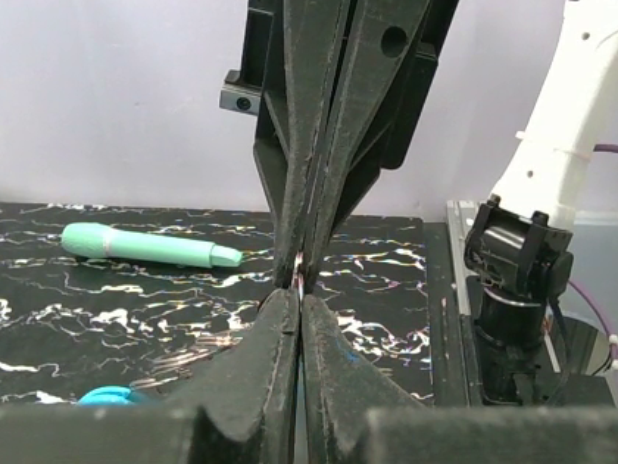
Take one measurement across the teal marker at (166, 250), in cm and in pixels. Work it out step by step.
Actual span ≈ 23.5 cm
Edges: (62, 236), (239, 261)
Apparent span = √((239 − 62)² + (261 − 236)²) = 179 px
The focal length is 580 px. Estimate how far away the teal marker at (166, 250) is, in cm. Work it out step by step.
Distance from the camera = focal length × actual span / apparent span = 580 × 23.5 / 179 = 76.1 cm
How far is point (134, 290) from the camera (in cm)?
68.7
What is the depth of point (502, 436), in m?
0.03
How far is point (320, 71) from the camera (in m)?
0.18
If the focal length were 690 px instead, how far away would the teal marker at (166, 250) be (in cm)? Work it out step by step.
Distance from the camera = focal length × actual span / apparent span = 690 × 23.5 / 179 = 90.6 cm
